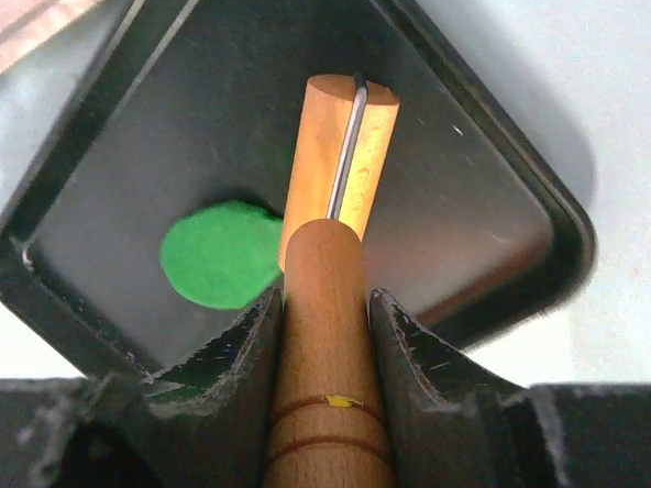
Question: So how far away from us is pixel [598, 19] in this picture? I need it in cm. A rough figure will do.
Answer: 19

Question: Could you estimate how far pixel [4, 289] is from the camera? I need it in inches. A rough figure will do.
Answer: 14

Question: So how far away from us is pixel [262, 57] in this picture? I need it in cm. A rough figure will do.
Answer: 23

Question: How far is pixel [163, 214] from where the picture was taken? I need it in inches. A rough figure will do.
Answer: 12

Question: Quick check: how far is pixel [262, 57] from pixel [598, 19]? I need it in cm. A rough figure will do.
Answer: 15

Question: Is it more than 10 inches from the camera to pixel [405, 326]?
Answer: no

